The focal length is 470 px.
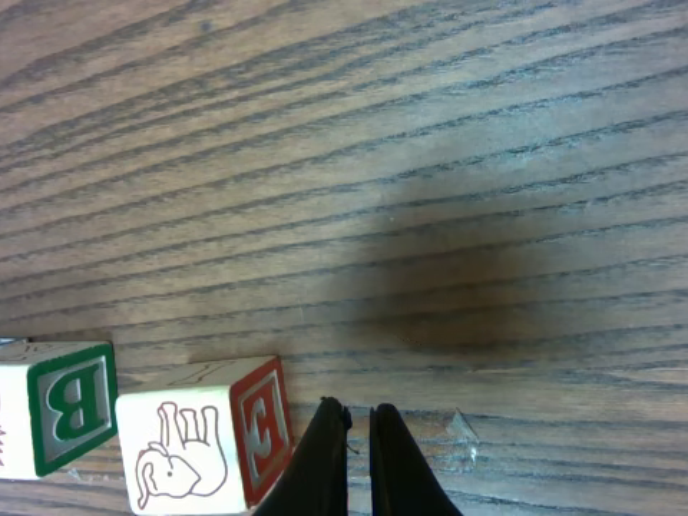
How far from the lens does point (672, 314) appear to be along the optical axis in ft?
0.348

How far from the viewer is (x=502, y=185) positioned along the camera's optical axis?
11.5 centimetres

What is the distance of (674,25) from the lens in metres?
0.103

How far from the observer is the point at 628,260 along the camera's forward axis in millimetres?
108

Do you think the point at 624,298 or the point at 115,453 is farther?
the point at 115,453

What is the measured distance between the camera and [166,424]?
0.358ft

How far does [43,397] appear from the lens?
0.124m

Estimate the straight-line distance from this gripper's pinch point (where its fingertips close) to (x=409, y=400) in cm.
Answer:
3.2

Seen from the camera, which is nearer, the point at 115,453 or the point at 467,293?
the point at 467,293

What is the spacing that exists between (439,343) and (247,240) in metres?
0.061

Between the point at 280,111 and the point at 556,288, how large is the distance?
0.286 feet

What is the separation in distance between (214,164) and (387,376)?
7.7 centimetres

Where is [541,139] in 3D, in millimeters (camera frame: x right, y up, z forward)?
(49, 29, 112)

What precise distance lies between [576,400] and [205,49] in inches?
5.44

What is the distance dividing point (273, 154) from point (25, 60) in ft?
0.293

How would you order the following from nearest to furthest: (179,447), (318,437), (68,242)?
(318,437), (179,447), (68,242)

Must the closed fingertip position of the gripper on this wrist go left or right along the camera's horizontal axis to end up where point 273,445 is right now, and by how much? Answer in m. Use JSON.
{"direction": "left", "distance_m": 0.024}

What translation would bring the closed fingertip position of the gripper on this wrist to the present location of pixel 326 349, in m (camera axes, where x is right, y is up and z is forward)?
(-0.010, 0.009, 0.035)

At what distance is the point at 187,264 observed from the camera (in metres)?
0.140

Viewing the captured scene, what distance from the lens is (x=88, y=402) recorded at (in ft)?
0.453

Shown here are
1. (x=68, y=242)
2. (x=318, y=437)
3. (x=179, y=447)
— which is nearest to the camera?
(x=318, y=437)

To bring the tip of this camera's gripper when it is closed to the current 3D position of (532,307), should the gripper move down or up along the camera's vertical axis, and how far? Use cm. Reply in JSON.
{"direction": "up", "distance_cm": 2.2}

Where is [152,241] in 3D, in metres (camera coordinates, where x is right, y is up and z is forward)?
(-0.057, 0.005, 0.142)

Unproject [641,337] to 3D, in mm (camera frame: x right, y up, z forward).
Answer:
(72, -19, 108)

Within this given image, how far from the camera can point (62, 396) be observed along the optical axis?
13.0 centimetres

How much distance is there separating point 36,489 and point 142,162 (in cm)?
11.5

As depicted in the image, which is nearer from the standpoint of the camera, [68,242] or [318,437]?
[318,437]
